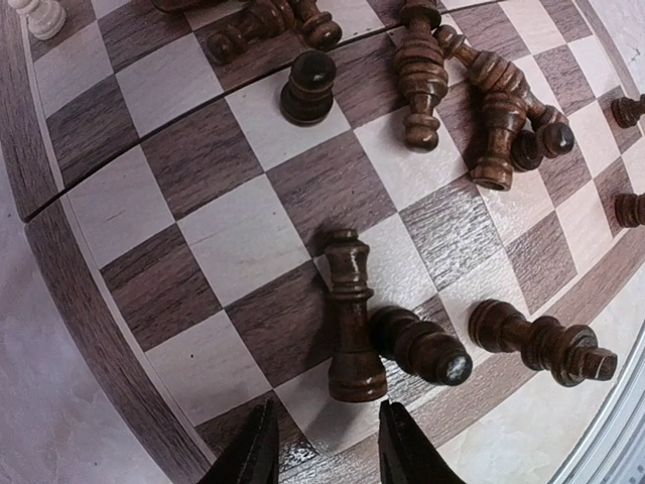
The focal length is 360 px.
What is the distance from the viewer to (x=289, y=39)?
105 millimetres

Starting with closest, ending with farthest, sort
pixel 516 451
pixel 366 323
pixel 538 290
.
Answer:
1. pixel 366 323
2. pixel 538 290
3. pixel 516 451

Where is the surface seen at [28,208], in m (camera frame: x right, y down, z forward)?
(-0.102, -0.012, 0.093)

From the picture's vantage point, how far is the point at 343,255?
3.81 inches

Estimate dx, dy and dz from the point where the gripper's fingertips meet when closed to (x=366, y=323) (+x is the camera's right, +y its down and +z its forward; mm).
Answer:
(11, -28, 4)

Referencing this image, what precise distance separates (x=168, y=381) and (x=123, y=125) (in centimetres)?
8.3

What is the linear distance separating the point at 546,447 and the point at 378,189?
0.17m

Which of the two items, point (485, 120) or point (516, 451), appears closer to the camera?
point (485, 120)

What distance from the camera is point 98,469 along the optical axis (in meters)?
0.12

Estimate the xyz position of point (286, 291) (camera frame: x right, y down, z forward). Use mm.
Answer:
(-11, 15, 105)

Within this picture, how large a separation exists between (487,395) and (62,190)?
16.7 centimetres

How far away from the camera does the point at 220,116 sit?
0.10m

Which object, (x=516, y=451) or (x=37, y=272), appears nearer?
(x=37, y=272)

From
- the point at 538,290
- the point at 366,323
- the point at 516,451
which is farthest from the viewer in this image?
the point at 516,451

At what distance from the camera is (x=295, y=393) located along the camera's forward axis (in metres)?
0.11

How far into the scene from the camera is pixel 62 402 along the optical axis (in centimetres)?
11.6

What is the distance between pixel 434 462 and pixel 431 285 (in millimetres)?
60

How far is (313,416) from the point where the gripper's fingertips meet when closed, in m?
0.01

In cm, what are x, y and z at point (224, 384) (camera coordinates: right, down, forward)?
(-3.1, 4.4, 10.3)

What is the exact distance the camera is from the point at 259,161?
0.343 ft

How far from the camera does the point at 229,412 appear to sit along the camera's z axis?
10.3 centimetres

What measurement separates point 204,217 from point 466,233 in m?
0.09

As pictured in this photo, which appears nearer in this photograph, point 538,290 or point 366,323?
point 366,323

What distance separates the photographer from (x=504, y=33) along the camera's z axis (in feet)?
0.39

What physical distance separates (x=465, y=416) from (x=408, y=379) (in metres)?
0.03

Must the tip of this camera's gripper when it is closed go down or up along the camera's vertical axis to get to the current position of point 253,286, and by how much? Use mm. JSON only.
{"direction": "up", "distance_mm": 38}

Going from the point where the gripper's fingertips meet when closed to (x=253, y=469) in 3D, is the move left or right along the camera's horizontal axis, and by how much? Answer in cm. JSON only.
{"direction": "left", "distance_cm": 1.7}
